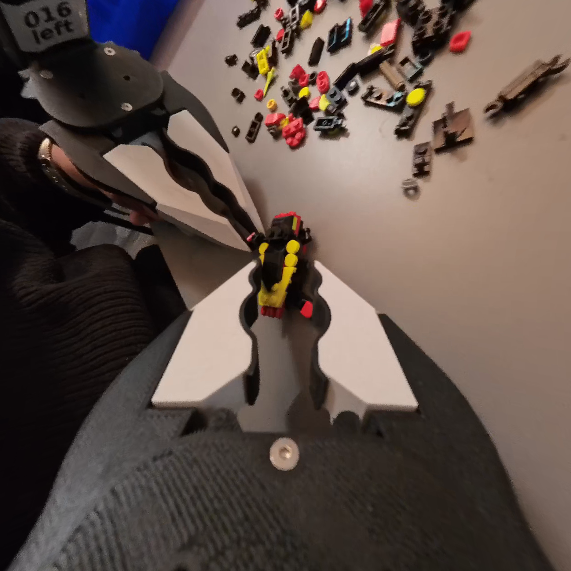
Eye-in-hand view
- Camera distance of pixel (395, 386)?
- 6.7 centimeters
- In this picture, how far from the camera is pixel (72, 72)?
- 14.7 centimeters
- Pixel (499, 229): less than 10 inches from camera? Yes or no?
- yes
